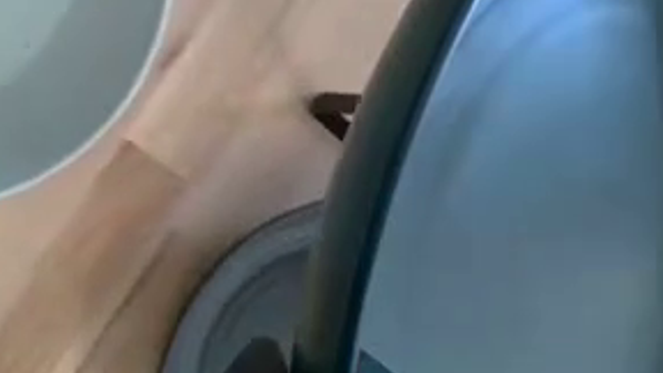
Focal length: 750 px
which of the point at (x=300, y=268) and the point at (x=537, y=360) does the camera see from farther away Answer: point at (x=300, y=268)
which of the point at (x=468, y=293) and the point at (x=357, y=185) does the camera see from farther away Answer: point at (x=468, y=293)
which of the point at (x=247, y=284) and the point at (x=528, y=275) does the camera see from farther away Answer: point at (x=247, y=284)
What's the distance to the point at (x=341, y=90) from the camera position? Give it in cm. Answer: 39.0
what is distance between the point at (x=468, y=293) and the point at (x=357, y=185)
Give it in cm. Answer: 6.0
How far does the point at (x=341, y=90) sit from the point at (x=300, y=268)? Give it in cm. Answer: 9.3
